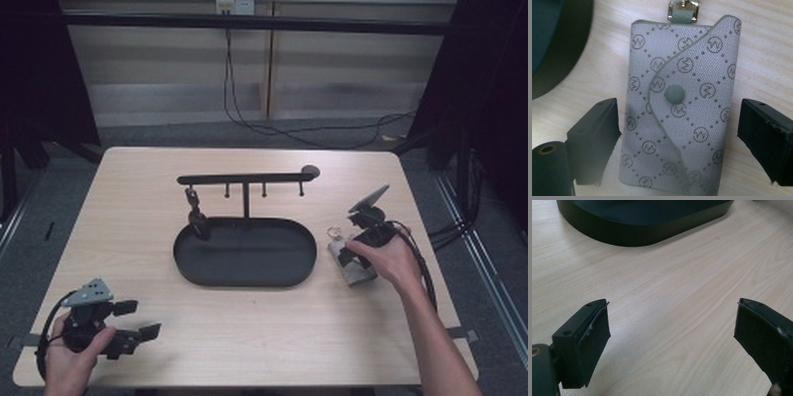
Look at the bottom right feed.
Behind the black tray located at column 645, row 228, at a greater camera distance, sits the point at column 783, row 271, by 3.2 inches.
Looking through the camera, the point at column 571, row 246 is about 6.8 inches away.
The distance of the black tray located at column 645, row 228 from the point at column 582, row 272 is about 3.1 inches.
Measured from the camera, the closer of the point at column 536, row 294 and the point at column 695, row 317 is the point at column 536, row 294.
